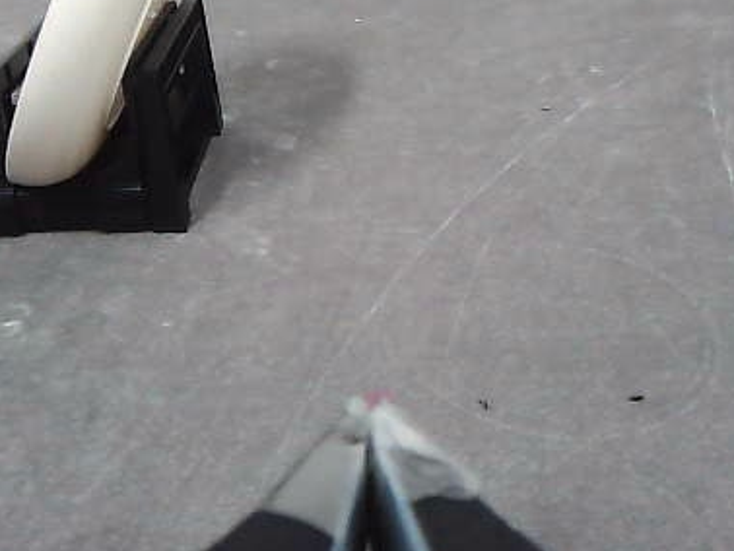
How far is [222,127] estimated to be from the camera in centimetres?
50.5

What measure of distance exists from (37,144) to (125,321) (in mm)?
80

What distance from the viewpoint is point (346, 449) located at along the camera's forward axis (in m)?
0.112

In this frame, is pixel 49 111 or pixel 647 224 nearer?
pixel 49 111

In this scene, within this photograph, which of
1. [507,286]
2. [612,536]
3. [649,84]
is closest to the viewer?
[612,536]

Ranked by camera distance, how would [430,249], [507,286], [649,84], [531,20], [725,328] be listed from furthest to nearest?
1. [531,20]
2. [649,84]
3. [430,249]
4. [507,286]
5. [725,328]

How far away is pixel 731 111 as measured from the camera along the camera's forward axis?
47.9cm

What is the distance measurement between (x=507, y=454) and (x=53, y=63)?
0.713 ft

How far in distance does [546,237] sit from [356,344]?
10.8 centimetres

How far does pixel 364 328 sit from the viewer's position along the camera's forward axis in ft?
1.125

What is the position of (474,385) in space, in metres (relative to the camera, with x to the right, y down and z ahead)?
(0.039, 0.039, 0.314)

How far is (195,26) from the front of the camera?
0.444 meters

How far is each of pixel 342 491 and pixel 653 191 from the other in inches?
13.76

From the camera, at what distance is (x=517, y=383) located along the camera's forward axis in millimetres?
312

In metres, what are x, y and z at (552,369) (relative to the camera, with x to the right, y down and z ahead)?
(0.067, 0.034, 0.318)

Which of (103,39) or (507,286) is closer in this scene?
(103,39)

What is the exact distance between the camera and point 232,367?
32.8cm

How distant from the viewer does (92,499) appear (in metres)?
0.280

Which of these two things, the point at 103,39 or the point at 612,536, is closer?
the point at 612,536

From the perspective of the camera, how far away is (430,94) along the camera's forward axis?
0.528 meters

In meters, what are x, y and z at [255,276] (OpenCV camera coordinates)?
(-0.048, 0.000, 0.378)

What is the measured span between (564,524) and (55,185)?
0.274m

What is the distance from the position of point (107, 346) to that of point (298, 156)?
0.169m
